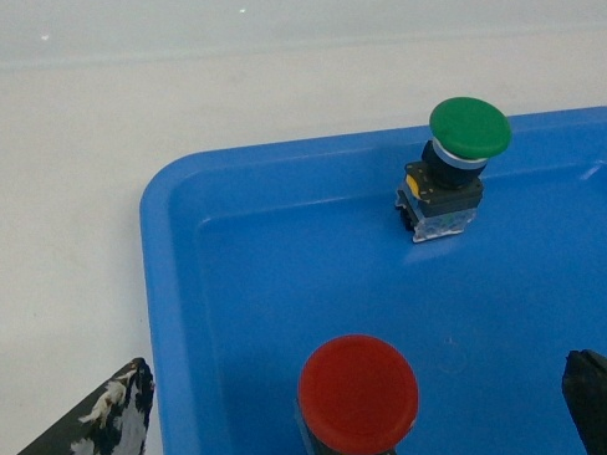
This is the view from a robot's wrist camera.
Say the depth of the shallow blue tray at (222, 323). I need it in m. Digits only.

0.247

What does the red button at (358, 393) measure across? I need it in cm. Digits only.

3.7

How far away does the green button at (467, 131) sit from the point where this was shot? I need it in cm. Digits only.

22.8

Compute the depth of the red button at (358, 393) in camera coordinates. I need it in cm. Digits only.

15.6

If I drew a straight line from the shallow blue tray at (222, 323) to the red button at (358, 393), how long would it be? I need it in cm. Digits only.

10.9

